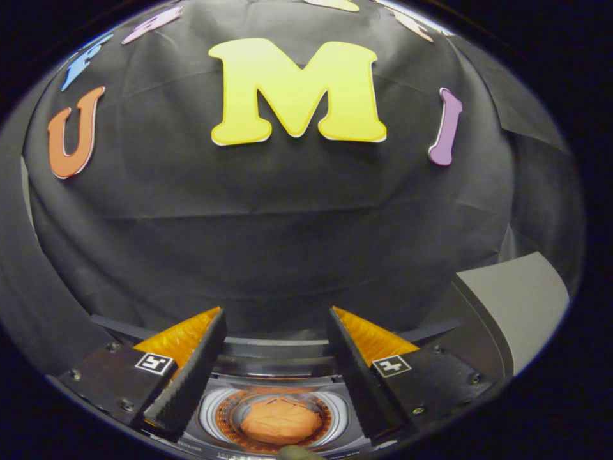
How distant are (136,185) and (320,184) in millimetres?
421

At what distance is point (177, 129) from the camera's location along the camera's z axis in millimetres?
303

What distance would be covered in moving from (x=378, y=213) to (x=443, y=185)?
9.47 inches

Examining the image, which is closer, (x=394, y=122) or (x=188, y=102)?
(x=188, y=102)

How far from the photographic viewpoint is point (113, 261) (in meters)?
0.420

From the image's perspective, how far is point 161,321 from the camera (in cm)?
61.5

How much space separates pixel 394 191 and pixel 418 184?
8.4cm

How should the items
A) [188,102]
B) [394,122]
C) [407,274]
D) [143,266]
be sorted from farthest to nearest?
[407,274] > [143,266] > [394,122] > [188,102]

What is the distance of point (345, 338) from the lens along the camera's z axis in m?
0.106

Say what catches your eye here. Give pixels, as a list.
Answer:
- open-topped washing machine (277, 377)

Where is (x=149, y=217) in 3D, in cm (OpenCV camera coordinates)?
(-37.1, -3.6, 38.6)

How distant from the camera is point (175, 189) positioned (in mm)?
369

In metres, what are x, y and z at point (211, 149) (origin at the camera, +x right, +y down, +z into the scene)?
(-0.183, -0.184, 0.345)

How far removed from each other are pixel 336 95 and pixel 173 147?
1.160 feet

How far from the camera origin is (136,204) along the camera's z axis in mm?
360

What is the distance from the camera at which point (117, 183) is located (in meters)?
0.317

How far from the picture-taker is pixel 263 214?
1.453 feet

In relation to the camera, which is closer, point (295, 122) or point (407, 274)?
point (295, 122)
